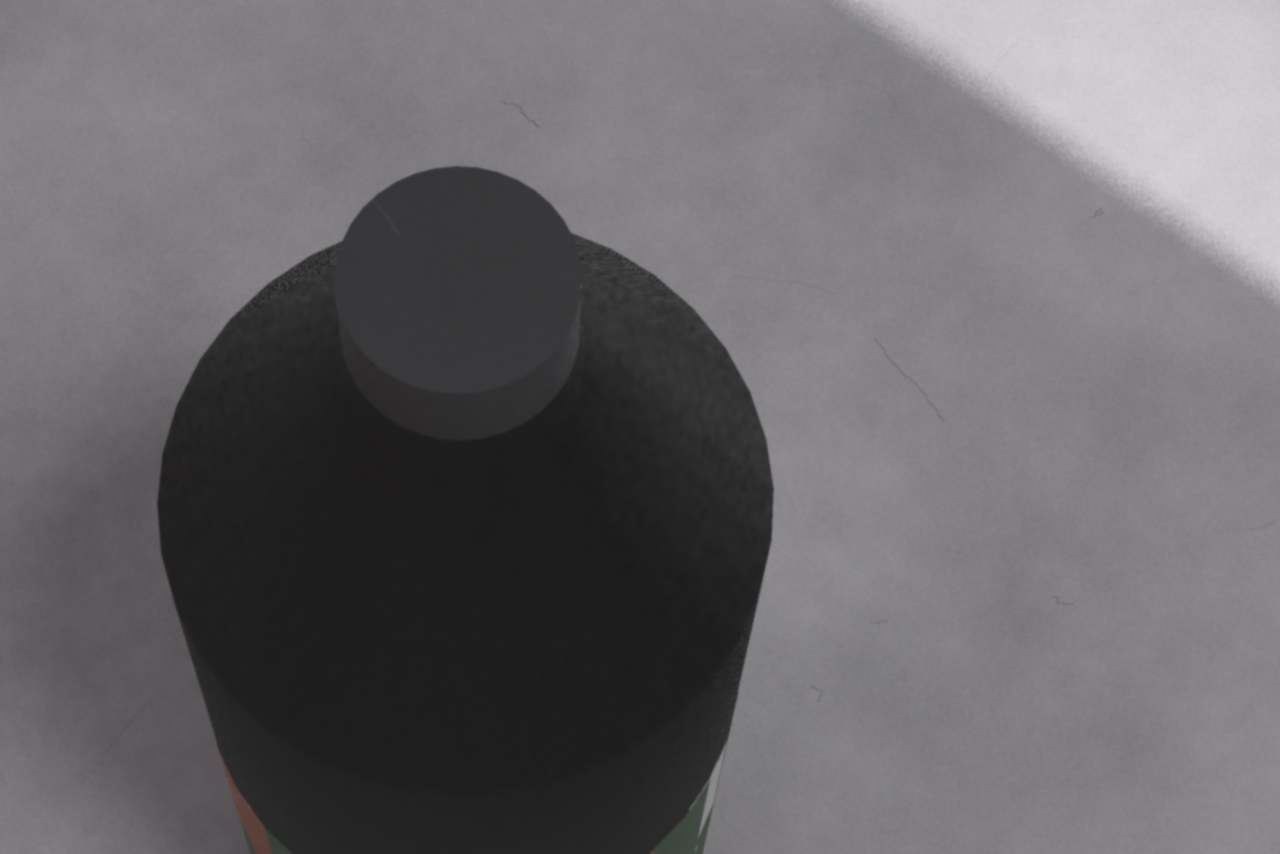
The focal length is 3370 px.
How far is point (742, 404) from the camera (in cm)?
48.3
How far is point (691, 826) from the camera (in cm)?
56.3
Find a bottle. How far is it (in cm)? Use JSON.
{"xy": [467, 539], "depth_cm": 43.4}
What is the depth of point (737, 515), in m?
0.471
